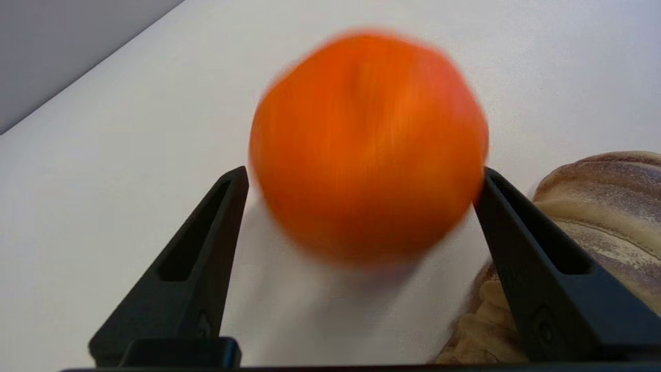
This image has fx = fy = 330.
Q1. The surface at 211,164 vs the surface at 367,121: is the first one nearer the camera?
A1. no

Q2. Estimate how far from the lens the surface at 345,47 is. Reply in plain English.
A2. The depth is 3.5 inches.

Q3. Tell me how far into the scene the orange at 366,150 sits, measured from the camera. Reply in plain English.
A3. 3.0 inches or so.

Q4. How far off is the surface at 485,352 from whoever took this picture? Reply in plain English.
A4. 3.9 inches.

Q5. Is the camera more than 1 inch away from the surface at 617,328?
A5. yes

